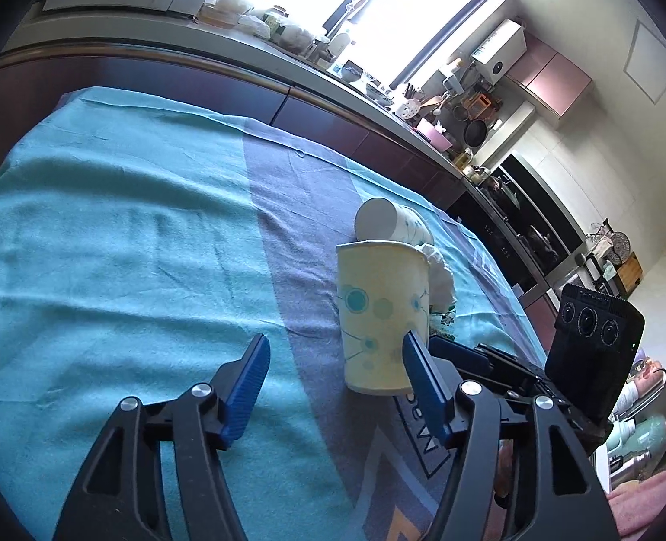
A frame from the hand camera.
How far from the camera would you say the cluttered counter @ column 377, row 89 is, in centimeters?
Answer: 110.7 cm
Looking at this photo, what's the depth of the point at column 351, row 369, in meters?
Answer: 0.130 m
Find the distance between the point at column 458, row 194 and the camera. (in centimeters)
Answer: 152.3 cm
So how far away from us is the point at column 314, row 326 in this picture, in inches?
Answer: 6.6 in
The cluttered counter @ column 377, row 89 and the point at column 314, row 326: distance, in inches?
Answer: 53.3 in
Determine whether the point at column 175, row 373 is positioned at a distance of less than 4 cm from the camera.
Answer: No
